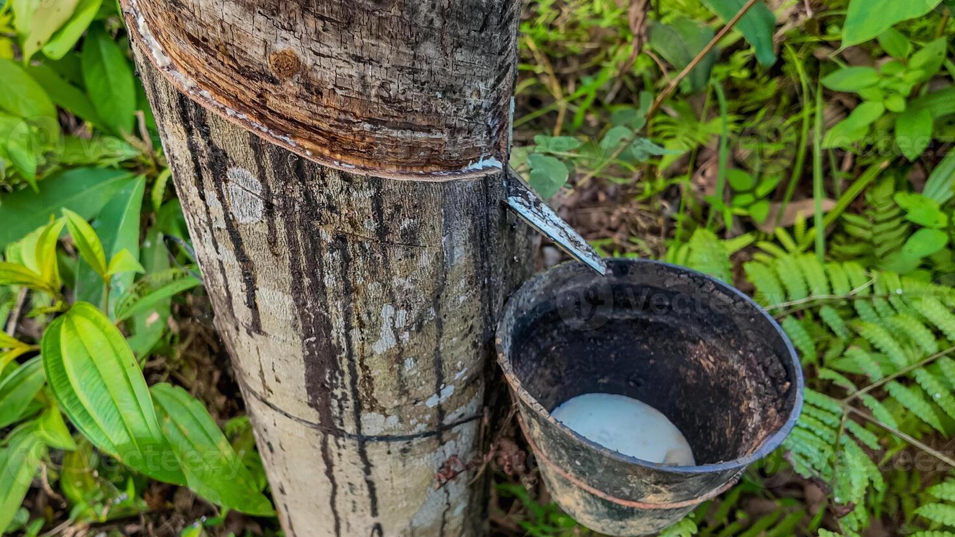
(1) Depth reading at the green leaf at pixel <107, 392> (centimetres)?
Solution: 38.9 centimetres.
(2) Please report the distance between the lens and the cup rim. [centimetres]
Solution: 32.6 centimetres.
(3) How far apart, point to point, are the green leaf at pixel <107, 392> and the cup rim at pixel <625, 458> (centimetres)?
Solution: 26.4 centimetres.
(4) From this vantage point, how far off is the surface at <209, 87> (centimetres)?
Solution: 26.8 centimetres.
